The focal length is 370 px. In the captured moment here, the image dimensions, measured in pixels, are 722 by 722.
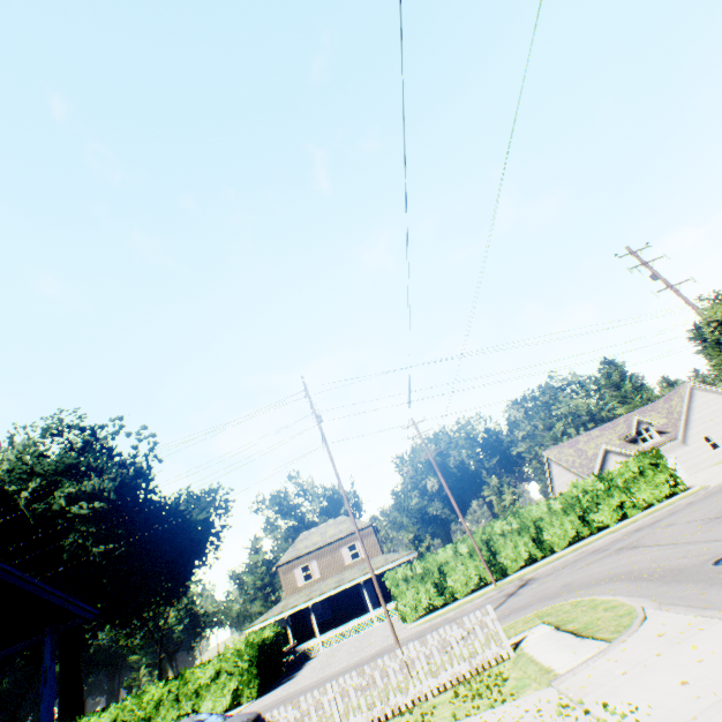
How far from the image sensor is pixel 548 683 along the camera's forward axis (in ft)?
25.3

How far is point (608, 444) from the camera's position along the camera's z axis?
131 ft

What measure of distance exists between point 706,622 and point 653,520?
57.1 feet

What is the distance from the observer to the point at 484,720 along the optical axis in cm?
707

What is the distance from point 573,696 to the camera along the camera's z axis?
6899mm

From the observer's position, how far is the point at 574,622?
1035 centimetres

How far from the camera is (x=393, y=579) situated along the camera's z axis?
25.0 metres

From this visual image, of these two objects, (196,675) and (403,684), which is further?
(196,675)

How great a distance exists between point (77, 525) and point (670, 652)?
2042 inches

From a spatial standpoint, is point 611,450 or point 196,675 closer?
point 196,675

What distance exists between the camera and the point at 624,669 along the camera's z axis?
6906 mm

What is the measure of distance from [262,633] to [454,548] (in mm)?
16857

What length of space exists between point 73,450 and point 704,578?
58226 mm

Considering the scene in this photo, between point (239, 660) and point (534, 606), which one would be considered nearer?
point (534, 606)

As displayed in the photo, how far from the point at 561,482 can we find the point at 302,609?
31.0m

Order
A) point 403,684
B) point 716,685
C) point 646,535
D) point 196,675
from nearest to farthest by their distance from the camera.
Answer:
point 716,685 → point 403,684 → point 646,535 → point 196,675

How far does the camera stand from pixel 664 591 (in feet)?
32.4

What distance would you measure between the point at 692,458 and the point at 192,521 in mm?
59710

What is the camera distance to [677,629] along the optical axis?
7490 mm

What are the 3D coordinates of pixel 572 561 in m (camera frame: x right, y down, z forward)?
(11.50, 10.91, 20.14)

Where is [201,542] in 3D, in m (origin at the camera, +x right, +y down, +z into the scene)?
(-21.73, 24.74, 49.98)

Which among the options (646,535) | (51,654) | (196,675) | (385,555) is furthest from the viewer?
(385,555)

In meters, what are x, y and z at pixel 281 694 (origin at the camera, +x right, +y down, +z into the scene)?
(-4.32, 18.24, 20.09)
